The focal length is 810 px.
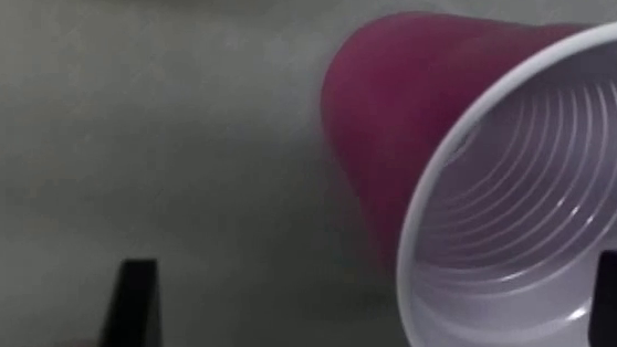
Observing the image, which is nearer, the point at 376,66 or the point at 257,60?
the point at 376,66

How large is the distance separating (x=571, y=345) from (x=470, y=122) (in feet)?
0.280

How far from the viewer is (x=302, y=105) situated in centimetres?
27.3

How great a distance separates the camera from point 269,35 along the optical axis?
10.31 inches

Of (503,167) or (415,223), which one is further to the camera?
(503,167)

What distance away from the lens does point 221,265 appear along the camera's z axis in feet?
0.939

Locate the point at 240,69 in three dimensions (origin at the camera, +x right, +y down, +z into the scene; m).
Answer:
(-0.023, -0.034, 0.263)

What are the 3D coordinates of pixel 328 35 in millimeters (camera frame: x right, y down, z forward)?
(6, -45, 267)

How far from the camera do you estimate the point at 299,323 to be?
302 millimetres

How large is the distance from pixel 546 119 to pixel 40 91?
0.156 meters

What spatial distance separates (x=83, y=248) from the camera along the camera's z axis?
0.888 ft

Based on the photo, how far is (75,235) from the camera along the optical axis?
10.57 inches

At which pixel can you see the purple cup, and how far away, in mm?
(417, 100), 180 mm

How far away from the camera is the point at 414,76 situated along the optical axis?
0.194 m

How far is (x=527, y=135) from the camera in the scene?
25.7cm

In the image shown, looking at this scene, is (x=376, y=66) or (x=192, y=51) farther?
(x=192, y=51)
